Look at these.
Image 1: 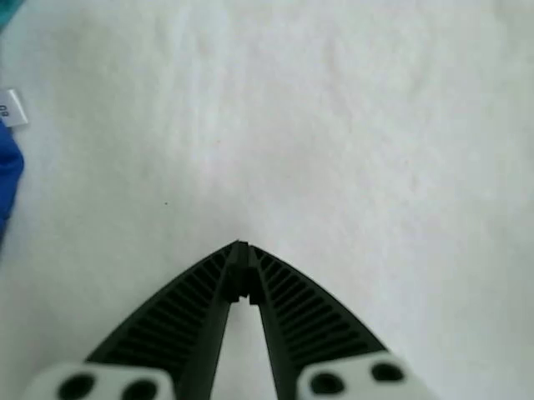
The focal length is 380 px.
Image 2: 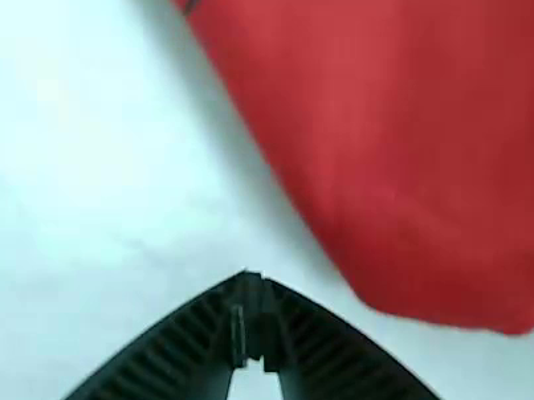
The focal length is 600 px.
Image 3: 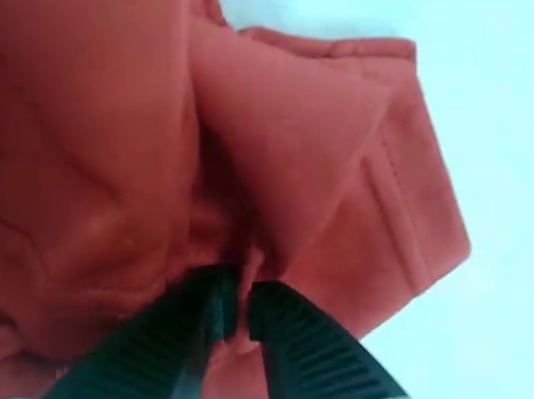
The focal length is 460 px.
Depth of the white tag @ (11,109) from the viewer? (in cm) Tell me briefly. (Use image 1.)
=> Estimated at 14.6 centimeters.
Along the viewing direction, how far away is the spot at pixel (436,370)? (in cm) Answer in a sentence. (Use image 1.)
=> It's roughly 12.9 centimeters from the lens.
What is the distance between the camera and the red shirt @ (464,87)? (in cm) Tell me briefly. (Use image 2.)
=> Somewhere near 12.5 centimeters.
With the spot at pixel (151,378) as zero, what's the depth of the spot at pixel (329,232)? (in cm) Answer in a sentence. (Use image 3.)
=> The spot at pixel (329,232) sits 2.8 centimeters further back.
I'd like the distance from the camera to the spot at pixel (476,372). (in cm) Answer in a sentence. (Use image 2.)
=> It's 13.5 centimeters away.
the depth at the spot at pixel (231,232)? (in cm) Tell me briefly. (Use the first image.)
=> Looks like 13.9 centimeters.
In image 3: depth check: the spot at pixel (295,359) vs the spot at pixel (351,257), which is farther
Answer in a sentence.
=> That would be the spot at pixel (351,257).
